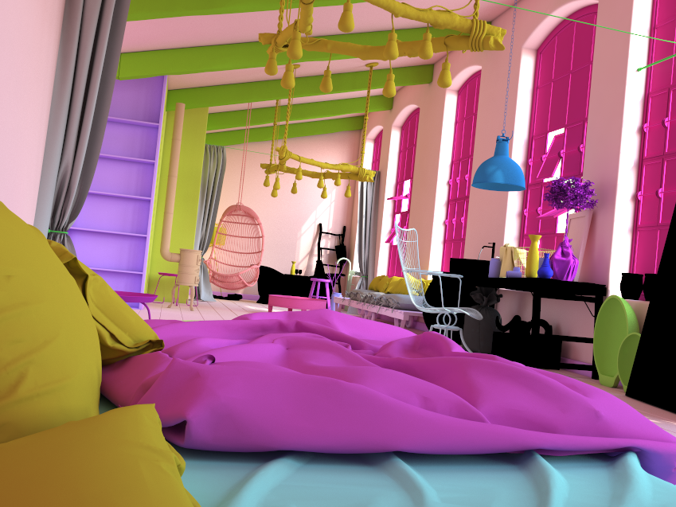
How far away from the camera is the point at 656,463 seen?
205cm

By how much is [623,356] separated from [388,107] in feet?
27.7

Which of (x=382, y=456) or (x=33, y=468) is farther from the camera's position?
(x=382, y=456)

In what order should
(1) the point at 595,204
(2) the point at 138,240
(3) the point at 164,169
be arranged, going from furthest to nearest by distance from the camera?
(3) the point at 164,169
(2) the point at 138,240
(1) the point at 595,204

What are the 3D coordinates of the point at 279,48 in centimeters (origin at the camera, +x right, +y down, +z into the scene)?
(-45, -157, 544)

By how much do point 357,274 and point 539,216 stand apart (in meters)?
6.97

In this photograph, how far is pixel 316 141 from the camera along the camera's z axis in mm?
14939

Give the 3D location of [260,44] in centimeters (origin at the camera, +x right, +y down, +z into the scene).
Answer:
(-92, -248, 840)

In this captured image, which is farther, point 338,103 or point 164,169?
point 338,103

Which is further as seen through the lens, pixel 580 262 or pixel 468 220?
pixel 468 220

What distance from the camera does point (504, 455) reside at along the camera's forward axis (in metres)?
1.86

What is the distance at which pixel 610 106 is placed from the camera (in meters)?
6.36

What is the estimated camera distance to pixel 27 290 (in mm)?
1426

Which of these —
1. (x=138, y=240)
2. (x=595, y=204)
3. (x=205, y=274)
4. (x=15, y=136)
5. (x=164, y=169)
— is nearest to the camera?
(x=15, y=136)

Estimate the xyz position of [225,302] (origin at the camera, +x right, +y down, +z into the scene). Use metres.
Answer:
(-1.99, 0.87, 12.52)

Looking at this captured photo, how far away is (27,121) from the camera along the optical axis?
3.68 meters

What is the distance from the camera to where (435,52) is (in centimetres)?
505

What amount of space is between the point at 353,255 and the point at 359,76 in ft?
15.6

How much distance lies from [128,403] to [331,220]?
13.3 meters

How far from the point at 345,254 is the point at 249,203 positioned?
225 centimetres

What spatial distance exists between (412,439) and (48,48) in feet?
11.2

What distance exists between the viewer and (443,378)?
2.03 metres

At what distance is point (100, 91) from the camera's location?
4476mm
